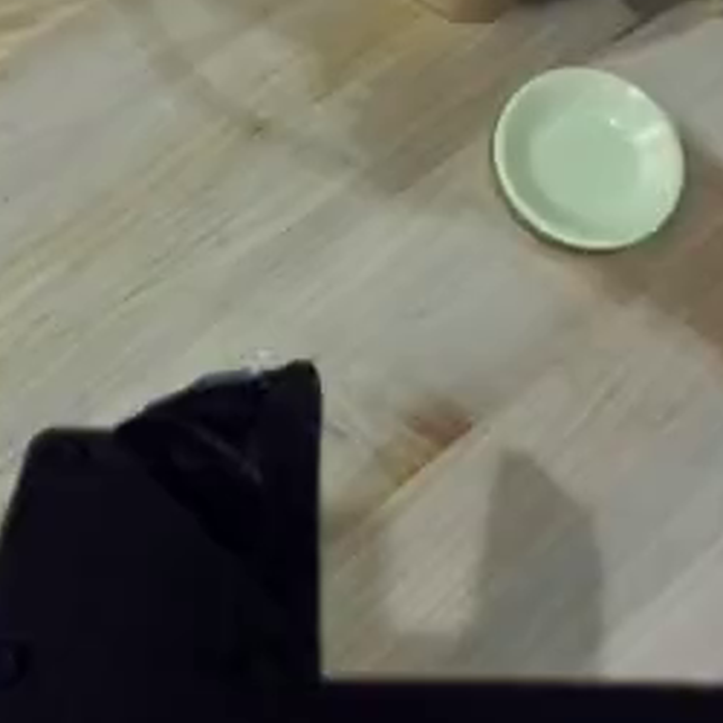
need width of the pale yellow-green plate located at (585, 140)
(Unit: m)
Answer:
0.079 metres
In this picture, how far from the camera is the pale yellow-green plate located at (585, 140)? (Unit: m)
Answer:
0.436 metres
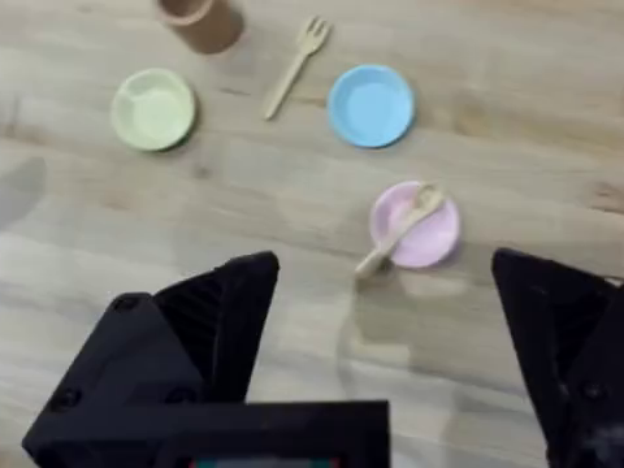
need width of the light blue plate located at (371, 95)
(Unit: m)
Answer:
0.080 metres
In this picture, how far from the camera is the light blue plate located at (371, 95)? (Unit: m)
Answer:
0.447 metres
